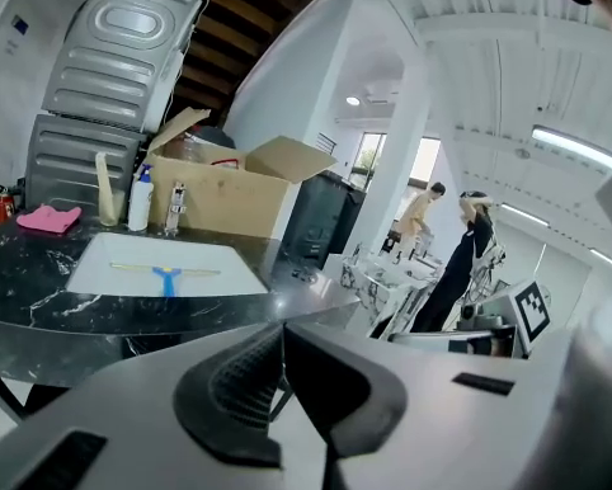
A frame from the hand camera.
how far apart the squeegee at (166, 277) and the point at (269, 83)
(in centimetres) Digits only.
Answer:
180.4
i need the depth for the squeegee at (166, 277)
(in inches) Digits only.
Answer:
14.4
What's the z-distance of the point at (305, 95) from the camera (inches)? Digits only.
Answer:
39.7
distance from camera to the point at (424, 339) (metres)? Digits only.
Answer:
0.160
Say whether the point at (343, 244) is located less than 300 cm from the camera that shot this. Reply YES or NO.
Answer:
YES
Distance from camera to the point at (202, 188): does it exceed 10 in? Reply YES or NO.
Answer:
YES
